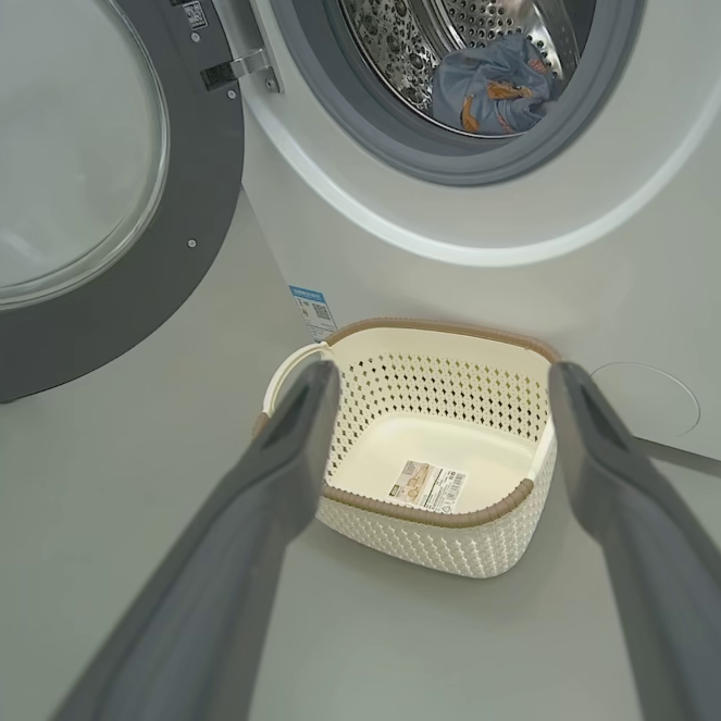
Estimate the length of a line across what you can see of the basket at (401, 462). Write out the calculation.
Actual size ≈ 25.7 cm
Edges: (381, 551), (435, 322)
Size in the image = √((435 - 381)² + (551 - 322)²) = 235 px
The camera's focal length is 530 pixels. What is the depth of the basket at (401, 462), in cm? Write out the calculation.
Distance from the camera = focal length × actual size / size in the image = 530 × 25.7 / 235 = 58.0 cm
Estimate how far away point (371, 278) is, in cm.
64.0
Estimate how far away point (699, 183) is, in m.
0.38
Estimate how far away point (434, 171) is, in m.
0.52
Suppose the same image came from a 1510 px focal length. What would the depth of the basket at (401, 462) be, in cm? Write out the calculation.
Distance from the camera = focal length × actual size / size in the image = 1510 × 25.7 / 235 = 165.1 cm
